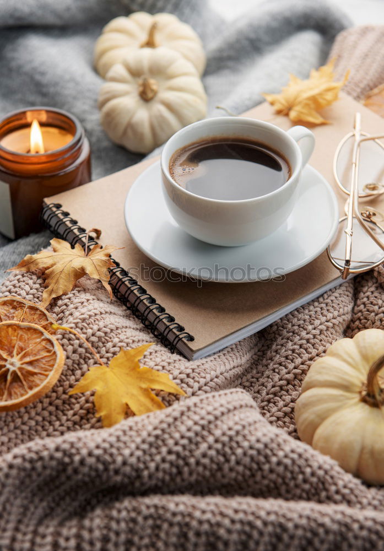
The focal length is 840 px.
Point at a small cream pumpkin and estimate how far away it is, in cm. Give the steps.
Location: (147, 38)
Edges: (96, 41), (199, 38)
Size in pixels = sqrt((199 - 96)^2 + (41 - 38)^2) = 103 px
True size ≈ 9.9 cm
Distance = focal length * true size / size in pixels = 840 * 9.9 / 103 = 80.7 cm
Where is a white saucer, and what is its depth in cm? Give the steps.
Location: (233, 259)
Edges: (129, 231), (332, 235)
Size in pixels = sqrt((332 - 129)^2 + (235 - 231)^2) = 203 px
True size ≈ 14.2 cm
Distance = focal length * true size / size in pixels = 840 * 14.2 / 203 = 58.8 cm
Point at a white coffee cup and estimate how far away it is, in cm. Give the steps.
Location: (239, 211)
Edges: (178, 223), (311, 132)
Size in pixels = sqrt((311 - 178)^2 + (223 - 132)^2) = 161 px
True size ≈ 10.7 cm
Distance = focal length * true size / size in pixels = 840 * 10.7 / 161 = 55.8 cm
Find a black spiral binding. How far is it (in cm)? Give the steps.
Location: (118, 280)
Edges: (44, 206), (179, 341)
Size in pixels = sqrt((179 - 44)^2 + (341 - 206)^2) = 191 px
True size ≈ 13.3 cm
Distance = focal length * true size / size in pixels = 840 * 13.3 / 191 = 58.5 cm
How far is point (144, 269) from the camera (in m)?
0.595
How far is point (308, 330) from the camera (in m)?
0.570
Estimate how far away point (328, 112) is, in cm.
71.8
